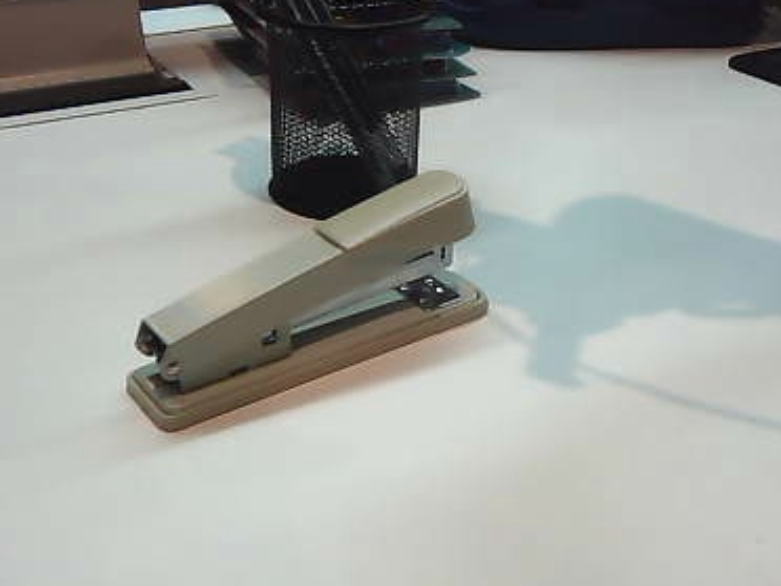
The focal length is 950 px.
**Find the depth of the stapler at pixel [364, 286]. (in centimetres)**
38.2 centimetres

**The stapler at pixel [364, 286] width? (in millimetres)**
53 millimetres

